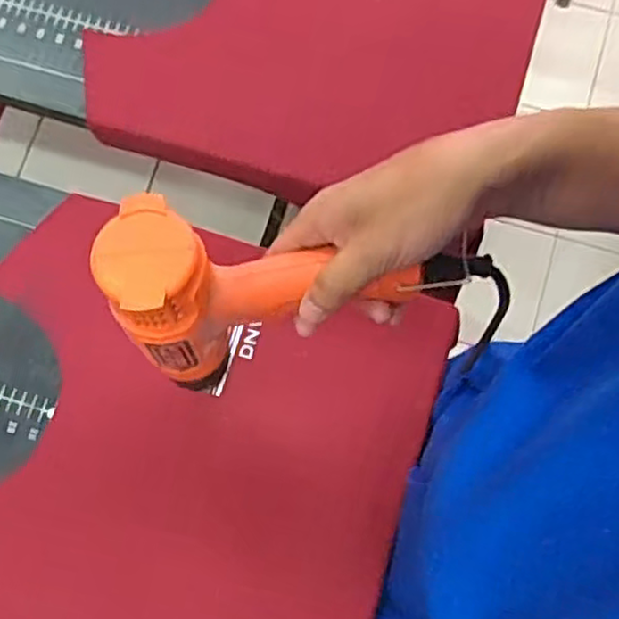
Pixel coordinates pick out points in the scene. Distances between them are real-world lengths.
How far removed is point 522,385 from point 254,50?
1.623ft

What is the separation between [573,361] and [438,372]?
0.210m

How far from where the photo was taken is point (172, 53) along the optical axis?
0.742 m

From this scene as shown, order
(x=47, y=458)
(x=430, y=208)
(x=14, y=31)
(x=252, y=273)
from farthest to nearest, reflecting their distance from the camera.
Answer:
(x=14, y=31) > (x=47, y=458) > (x=252, y=273) > (x=430, y=208)

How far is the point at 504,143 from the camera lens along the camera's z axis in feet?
1.239

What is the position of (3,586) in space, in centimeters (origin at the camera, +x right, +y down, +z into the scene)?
(-24.8, 22.3, 49.2)

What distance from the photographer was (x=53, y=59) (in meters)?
0.714

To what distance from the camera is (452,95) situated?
816 millimetres

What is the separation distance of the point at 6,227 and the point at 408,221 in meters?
0.419

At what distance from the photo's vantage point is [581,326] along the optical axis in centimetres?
39.4

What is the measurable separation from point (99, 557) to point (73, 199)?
33.6 cm

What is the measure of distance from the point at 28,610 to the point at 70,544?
63mm

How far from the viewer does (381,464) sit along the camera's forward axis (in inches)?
23.13

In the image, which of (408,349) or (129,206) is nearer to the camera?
(129,206)

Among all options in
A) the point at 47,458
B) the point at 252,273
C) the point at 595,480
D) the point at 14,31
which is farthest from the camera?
the point at 14,31

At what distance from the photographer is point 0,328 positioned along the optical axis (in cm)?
59.2

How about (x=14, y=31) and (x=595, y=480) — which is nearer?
(x=595, y=480)

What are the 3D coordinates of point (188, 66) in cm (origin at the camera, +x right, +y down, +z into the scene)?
(-12.9, -23.6, 74.9)

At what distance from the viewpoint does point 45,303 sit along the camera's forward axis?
0.608 metres

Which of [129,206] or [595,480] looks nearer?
[595,480]

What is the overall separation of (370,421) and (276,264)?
227mm

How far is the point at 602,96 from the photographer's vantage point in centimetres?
210.5

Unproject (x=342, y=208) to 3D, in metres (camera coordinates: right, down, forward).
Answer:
(0.015, -0.050, 0.392)
